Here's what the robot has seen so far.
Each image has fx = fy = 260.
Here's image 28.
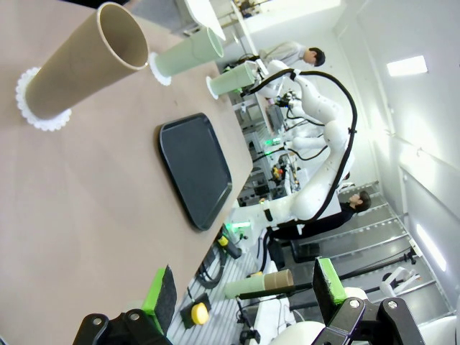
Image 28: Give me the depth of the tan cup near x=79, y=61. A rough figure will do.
21 centimeters.

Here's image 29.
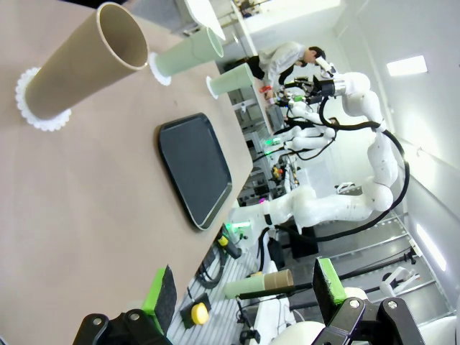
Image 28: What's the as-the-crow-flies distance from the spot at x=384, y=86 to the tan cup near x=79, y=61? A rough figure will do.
431 centimeters.

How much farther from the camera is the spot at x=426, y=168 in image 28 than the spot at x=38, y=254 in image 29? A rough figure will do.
252 centimeters.

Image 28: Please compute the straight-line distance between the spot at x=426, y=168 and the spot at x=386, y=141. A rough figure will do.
133 centimeters.

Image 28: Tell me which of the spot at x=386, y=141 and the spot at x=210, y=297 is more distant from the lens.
The spot at x=386, y=141.

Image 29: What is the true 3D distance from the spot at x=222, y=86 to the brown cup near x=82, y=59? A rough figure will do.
80 centimeters.

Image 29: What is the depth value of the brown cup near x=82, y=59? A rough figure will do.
21 centimeters.

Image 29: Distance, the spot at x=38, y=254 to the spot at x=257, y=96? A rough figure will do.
229 centimeters.

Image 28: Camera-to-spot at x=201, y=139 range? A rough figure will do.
74 centimeters.

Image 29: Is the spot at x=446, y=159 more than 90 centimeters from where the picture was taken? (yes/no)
Yes.

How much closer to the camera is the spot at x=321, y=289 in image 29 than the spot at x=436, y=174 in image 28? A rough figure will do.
243 centimeters.

